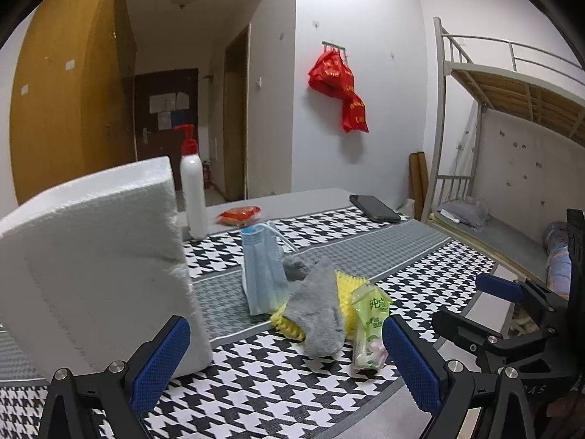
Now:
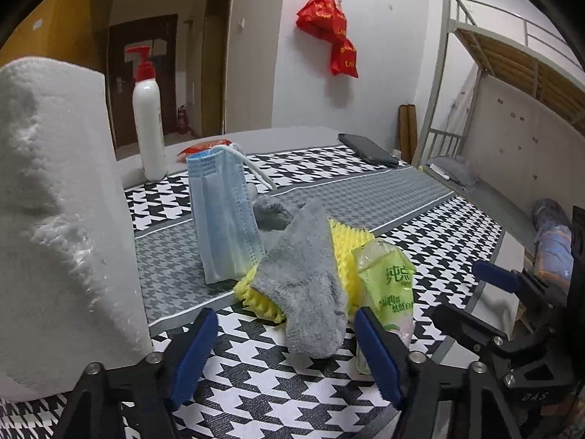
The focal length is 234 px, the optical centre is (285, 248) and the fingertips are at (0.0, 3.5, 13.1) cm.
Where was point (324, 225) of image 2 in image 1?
[332, 275]
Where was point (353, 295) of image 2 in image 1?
[351, 321]
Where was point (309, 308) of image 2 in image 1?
[320, 327]
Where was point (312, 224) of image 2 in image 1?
[323, 275]
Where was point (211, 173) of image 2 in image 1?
[257, 243]
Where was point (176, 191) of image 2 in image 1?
[218, 249]
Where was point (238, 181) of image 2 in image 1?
[273, 247]
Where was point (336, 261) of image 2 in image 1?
[340, 299]
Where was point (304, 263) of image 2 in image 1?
[317, 300]
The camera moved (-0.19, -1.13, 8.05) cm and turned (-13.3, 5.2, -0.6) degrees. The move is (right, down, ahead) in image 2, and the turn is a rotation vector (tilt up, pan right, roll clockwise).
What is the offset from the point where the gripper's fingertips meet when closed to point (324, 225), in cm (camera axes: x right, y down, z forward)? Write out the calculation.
In image 1: (332, 275)
Lens distortion: small
Corrected for the turn = (332, 275) rotated by (13.3, -5.2, 0.6) degrees = (310, 221)
Disparity in x = 310 - 324 = -14 px
Pixels from centre = 310 - 285 = 25 px
Depth = (focal length * move right - pixels from centre * move ahead) / disparity = (234 * (-0.19) - 25 * 8.05) / (-14) = (-44.46 - 201.25) / (-14) = -245.71 / (-14) = 17.6 cm
Right of the camera = (x - centre x) * depth / focal length = (324 - 285) * 17.6 / 234 = 2.9 cm
Down from the camera = (y - centre y) * depth / focal length = (225 - 248) * 17.6 / 234 = -1.7 cm
From the fingertips = (right, down, depth) - fingertips = (2.9, -1.7, 17.6) - (0.0, 3.5, 13.1) = (2.9, -5.2, 4.5) cm
Is that point where the fingertips would close? no
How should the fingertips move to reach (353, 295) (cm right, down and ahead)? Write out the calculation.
In image 1: (351, 321)
Lens distortion: too large to triangulate
Depth by eye: about 14.5 cm
Right of the camera: about 4.4 cm
Down from the camera: about 3.0 cm
From the fingertips = (right, down, depth) - fingertips = (4.4, 3.0, 14.5) - (0.0, 3.5, 13.1) = (4.4, -0.5, 1.4) cm
Is that point where the fingertips would close? maybe
